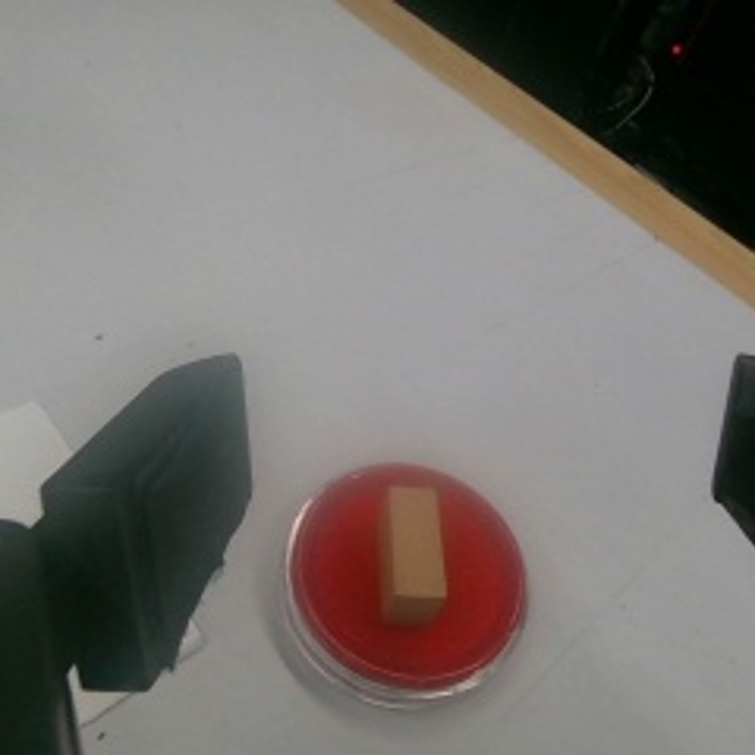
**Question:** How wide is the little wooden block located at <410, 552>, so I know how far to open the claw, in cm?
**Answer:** 1.9 centimetres or so.

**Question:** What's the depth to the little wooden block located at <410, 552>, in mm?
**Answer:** It's about 194 millimetres away.

